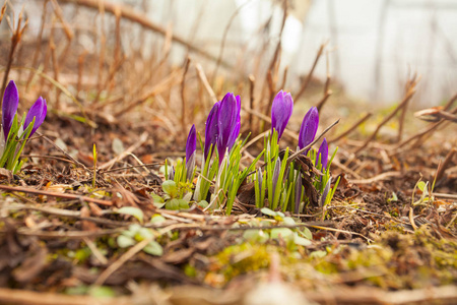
farthest of the clump of crocus flower located at column 263, row 178 and the dried stalk located at column 392, row 114: The dried stalk.
the brown stick located at column 183, row 96 distance from viewpoint: 406 millimetres.
the thin branch located at column 351, row 128 camera depth: 387 millimetres.
the spot at column 212, row 245 camera range: 221 millimetres.
nearer to lens (the spot at column 199, row 229 / the spot at column 205, row 190): The spot at column 199, row 229.
lens-to-purple crocus flower located at column 227, row 123 distance: 258 millimetres.
